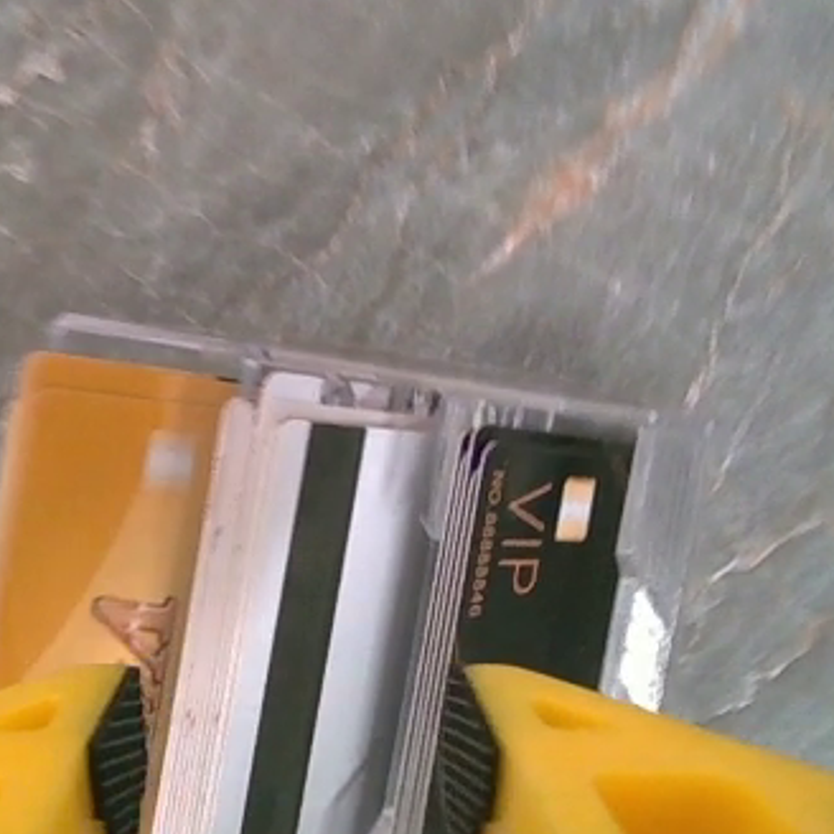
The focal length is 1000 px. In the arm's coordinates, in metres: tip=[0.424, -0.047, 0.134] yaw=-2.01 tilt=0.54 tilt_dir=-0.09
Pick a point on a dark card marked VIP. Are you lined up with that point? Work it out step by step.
Dark card marked VIP: at (547, 542)
Going straight down, the gripper lands at: (390, 565)
Gap right in the image ≈ 0.026 m
Gap up in the image ≈ 0.002 m
Image right, in the arm's axes = (cos(yaw), sin(yaw)) = (cos(-2.01), sin(-2.01)) = (-0.425, -0.905)
Image up, in the arm's axes = (-sin(yaw), cos(yaw)) = (0.905, -0.425)
Move = gap right * image right + gap up * image up = 0.026 * (-0.425, -0.905) + 0.002 * (0.905, -0.425) = (-0.009, -0.024) m
New position = tip + move = (0.424, -0.047) + (-0.009, -0.024) = (0.415, -0.071) m
Distance to move = sqrt((-0.009)^2 + (-0.024)^2) = 0.026 m
Lined up (within 0.02 m)? 0.026 >= 0.02, so no
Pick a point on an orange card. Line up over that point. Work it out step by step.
Orange card: at (75, 517)
Going straight down, the gripper lands at: (390, 565)
Gap right in the image ≈ -0.051 m
Gap up in the image ≈ 0.009 m
Image right, in the arm's axes = (cos(yaw), sin(yaw)) = (cos(-2.01), sin(-2.01)) = (-0.425, -0.905)
Image up, in the arm's axes = (-sin(yaw), cos(yaw)) = (0.905, -0.425)
Move = gap right * image right + gap up * image up = -0.051 * (-0.425, -0.905) + 0.009 * (0.905, -0.425) = (0.030, 0.042) m
New position = tip + move = (0.424, -0.047) + (0.030, 0.042) = (0.454, -0.005) m
Distance to move = sqrt(0.030^2 + 0.042^2) = 0.052 m
Lined up before moving (within 0.02 m)? 0.052 >= 0.02, so no
